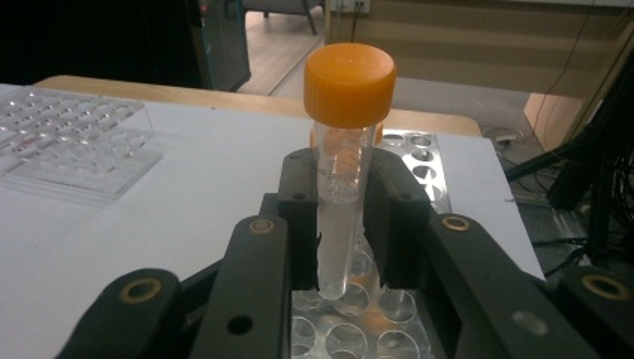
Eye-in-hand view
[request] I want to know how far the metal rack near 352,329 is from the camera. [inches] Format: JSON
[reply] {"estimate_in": 6.2}
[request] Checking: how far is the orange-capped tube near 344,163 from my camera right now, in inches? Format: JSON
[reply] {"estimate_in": 3.5}
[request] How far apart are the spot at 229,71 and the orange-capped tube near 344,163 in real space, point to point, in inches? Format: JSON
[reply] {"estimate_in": 78.0}
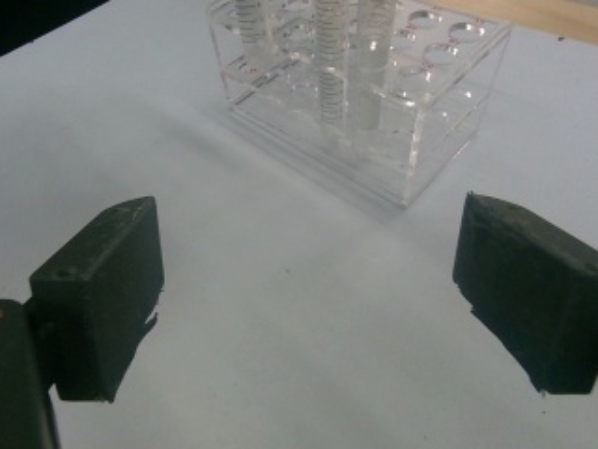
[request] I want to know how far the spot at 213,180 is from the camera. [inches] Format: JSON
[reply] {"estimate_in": 10.1}
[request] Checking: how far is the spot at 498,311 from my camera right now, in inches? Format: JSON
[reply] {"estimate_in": 3.6}
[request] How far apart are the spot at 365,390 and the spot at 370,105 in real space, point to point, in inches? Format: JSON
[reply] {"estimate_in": 5.4}
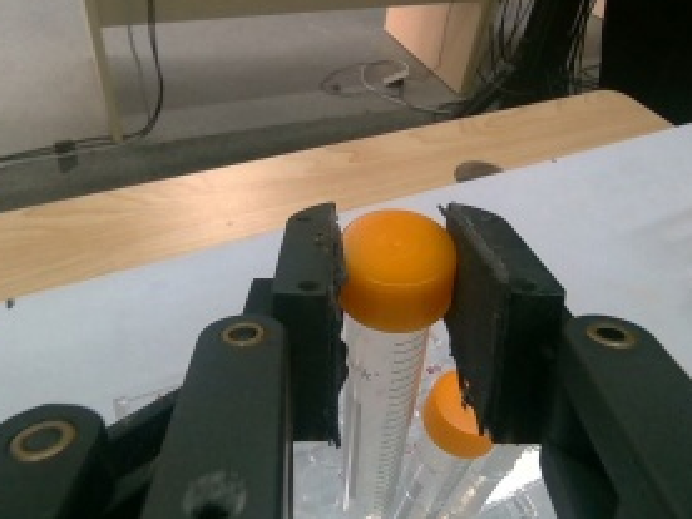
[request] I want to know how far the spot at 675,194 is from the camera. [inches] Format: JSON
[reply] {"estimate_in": 17.0}
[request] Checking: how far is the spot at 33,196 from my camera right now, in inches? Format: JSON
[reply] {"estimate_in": 51.8}
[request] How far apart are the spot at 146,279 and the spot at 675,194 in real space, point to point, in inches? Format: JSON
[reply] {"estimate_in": 15.7}
